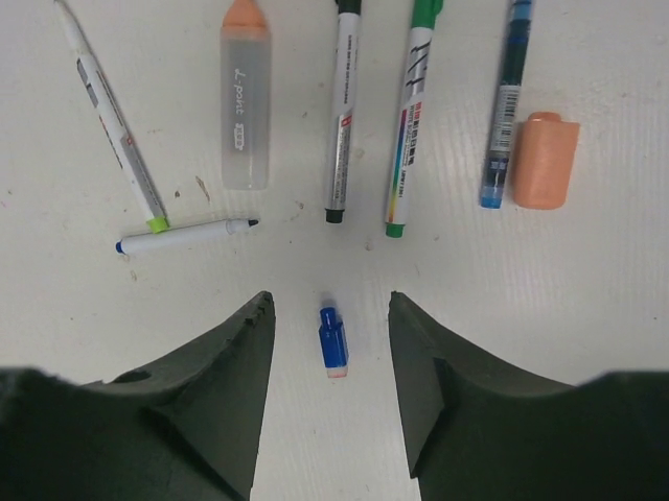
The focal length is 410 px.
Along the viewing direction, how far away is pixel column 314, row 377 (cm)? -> 24.6 centimeters.
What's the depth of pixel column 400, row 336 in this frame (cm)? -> 12.6 centimeters.
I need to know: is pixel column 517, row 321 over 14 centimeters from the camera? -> Yes.
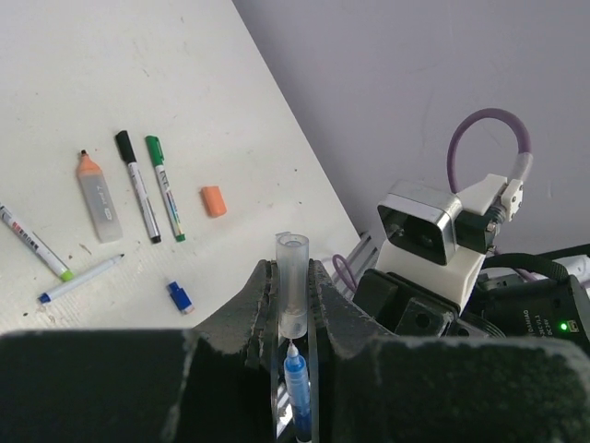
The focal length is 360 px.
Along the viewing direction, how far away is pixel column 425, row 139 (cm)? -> 66.2 centimeters.
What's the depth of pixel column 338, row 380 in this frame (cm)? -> 4.7 centimeters.
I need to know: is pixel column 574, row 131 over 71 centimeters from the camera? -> No.
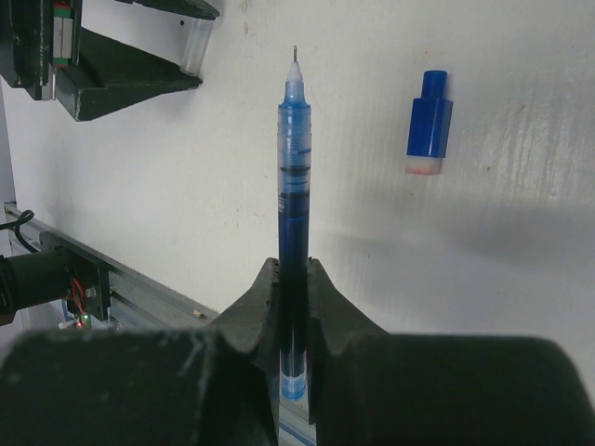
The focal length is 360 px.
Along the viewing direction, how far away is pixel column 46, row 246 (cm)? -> 49.6 centimeters.
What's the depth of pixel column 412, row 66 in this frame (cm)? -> 15.3 centimeters.
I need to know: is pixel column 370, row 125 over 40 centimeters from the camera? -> No.
